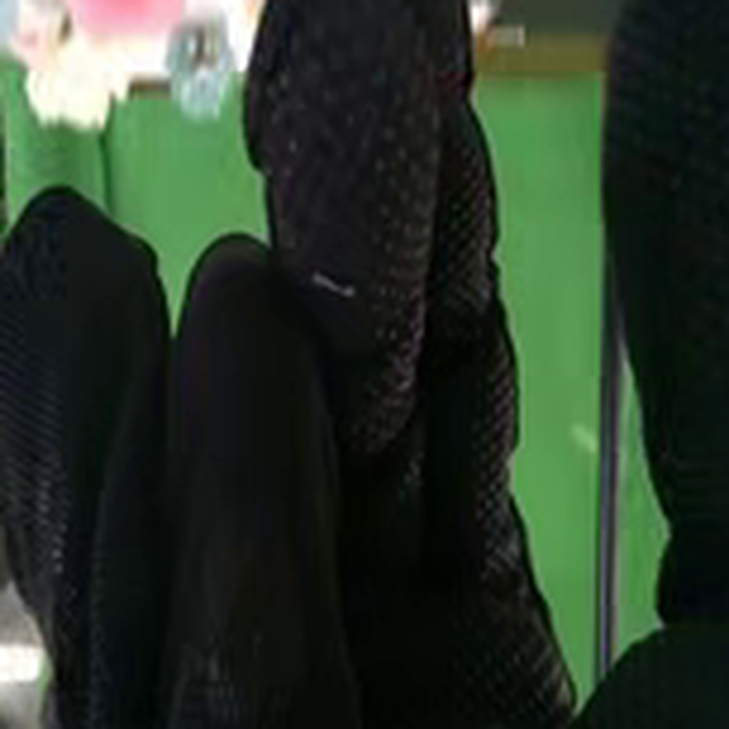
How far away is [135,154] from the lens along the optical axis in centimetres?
128.0

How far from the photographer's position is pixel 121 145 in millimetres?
1278

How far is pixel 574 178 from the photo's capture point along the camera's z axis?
1322 millimetres

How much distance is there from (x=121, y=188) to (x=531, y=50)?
3.838ft

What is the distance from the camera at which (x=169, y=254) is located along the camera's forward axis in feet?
4.291

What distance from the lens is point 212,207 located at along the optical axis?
130.6 centimetres

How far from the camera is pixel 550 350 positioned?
134.7 centimetres

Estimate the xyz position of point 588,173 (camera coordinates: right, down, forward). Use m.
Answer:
(0.524, -0.256, 1.326)

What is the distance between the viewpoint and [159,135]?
1279 mm

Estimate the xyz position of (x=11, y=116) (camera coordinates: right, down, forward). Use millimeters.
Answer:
(-883, -347, 1228)

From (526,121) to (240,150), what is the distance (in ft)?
2.256

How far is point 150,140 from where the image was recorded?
1.279 meters

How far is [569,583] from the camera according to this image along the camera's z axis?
142.0 centimetres

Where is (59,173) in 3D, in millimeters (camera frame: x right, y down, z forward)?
(-771, -269, 1262)
